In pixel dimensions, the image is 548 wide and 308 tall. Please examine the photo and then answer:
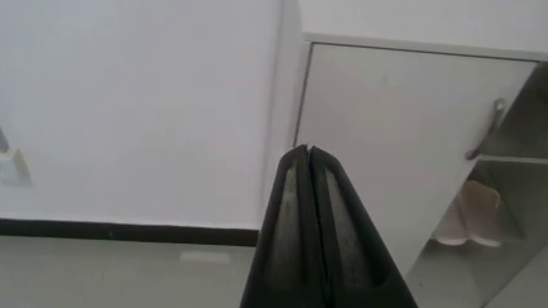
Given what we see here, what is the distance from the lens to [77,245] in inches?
40.94

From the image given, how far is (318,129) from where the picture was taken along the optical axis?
18.15 inches

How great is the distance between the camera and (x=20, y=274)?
3.197 ft

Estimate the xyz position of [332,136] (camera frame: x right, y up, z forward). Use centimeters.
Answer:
(6.6, 1.9, 47.1)

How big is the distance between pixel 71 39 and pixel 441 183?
0.620m

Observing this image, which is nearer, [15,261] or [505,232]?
[505,232]

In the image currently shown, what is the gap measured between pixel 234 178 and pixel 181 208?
16.9cm

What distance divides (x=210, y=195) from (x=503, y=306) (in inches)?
25.99

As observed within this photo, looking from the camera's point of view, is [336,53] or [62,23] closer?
[336,53]

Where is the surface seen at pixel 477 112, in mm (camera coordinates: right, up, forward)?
(229, 46, 466)

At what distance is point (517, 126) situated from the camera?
68.5 cm

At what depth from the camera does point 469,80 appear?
43.3cm

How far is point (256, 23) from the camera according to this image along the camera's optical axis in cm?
68.1

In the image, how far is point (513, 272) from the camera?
790 mm

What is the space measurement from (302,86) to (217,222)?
673 millimetres

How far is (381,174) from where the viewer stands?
0.525 meters

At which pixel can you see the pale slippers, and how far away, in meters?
(479, 213), 0.799 meters

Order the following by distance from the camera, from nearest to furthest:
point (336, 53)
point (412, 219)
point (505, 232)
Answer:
1. point (336, 53)
2. point (412, 219)
3. point (505, 232)
